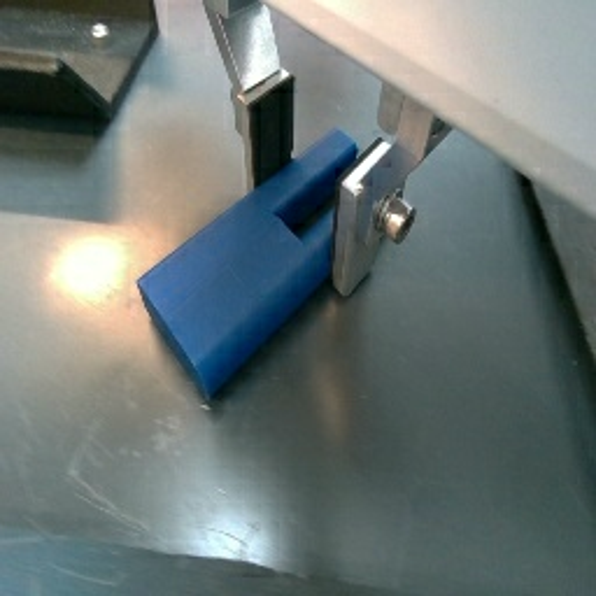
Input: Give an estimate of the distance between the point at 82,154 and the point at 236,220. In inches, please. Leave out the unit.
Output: 3.6
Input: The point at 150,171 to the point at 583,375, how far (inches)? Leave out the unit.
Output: 7.4
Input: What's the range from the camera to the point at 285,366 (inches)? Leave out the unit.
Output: 4.9
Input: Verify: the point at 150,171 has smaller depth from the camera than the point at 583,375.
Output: nope
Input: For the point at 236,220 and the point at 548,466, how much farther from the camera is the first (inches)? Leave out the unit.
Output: 1.2
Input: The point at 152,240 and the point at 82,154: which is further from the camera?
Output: point at 82,154
